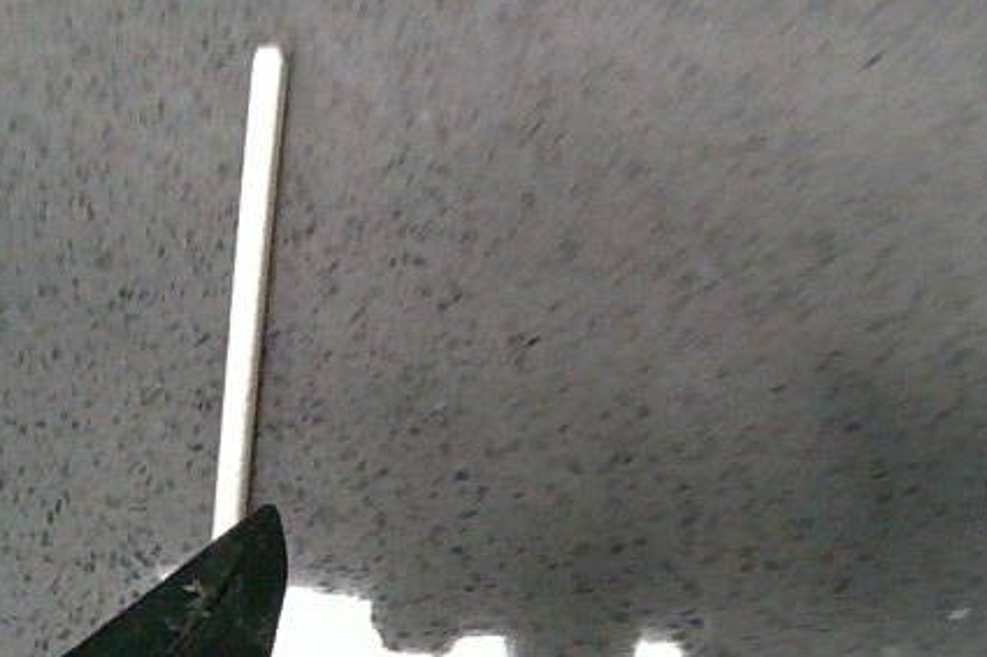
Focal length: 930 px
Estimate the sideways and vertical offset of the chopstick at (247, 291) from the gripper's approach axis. left: 8.4 centimetres and down: 3.1 centimetres
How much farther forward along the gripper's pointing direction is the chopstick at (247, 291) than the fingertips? roughly 11.3 centimetres
